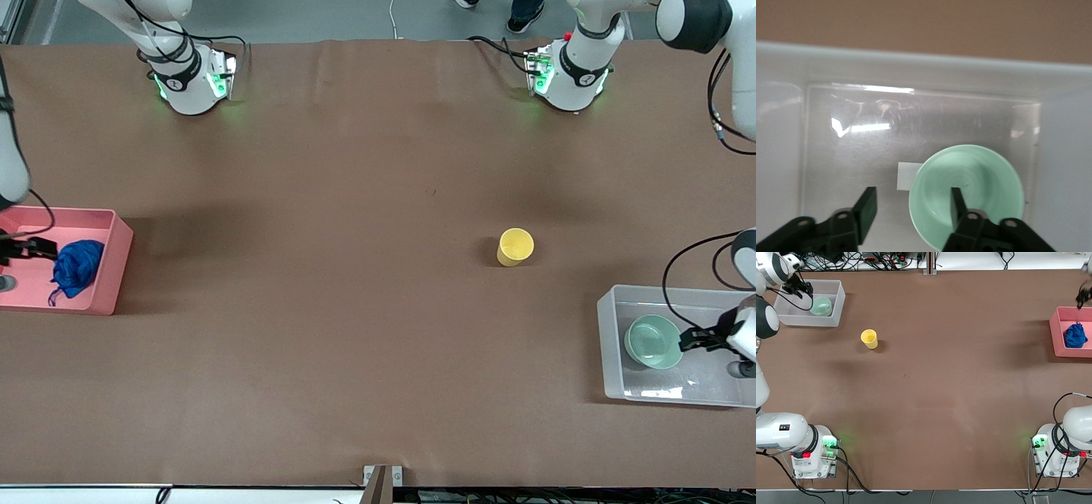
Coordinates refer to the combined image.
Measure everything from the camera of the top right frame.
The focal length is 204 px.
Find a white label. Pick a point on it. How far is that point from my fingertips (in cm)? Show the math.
Where the fingertips would meet: at (913, 205), depth ≈ 16.4 cm
White label: at (908, 175), depth ≈ 25.6 cm
Forward = object depth − fingertip depth = 25.6 − 16.4 = 9.2 cm
Right of the fingertips ≈ -1.1 cm
Down from the fingertips ≈ -0.3 cm
Distance = √(forward² + right² + down²) = √(9.2² + (-1.1)² + (-0.3)²) = 9.3 cm
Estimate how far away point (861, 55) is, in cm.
15.2
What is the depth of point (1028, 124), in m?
0.259
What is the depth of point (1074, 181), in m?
0.201
